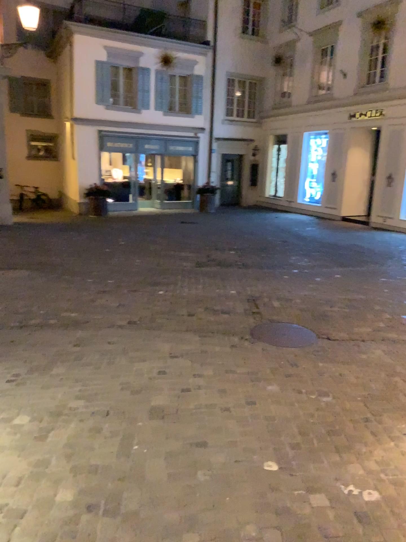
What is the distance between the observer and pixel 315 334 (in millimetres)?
4949

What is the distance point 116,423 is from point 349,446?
5.06 ft

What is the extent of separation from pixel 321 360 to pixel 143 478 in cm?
231

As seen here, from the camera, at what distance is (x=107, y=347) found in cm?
442

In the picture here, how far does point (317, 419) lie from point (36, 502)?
6.24 ft

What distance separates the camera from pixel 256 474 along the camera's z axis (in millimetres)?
2590

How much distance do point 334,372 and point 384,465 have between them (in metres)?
1.34

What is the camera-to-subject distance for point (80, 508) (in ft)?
7.48

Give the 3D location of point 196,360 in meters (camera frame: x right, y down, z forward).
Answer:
(-0.05, 0.89, 4.21)

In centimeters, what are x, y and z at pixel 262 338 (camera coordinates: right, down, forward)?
(64, 79, 480)

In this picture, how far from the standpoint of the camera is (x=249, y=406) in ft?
11.1

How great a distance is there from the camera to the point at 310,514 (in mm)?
2289

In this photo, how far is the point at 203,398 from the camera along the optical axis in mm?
3484

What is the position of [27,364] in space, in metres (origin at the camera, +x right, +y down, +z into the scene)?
(-1.54, 0.88, 3.97)

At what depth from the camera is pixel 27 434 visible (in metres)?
2.91

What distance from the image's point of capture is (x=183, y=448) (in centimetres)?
281
